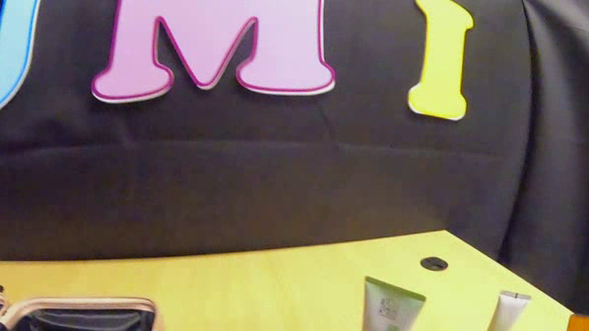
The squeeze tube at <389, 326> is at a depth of 23.0cm.
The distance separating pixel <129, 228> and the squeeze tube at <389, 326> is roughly 45.2cm.
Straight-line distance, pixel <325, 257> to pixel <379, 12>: 51.3cm.
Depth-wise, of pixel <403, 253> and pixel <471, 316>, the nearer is pixel <471, 316>.
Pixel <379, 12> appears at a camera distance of 47.4cm.
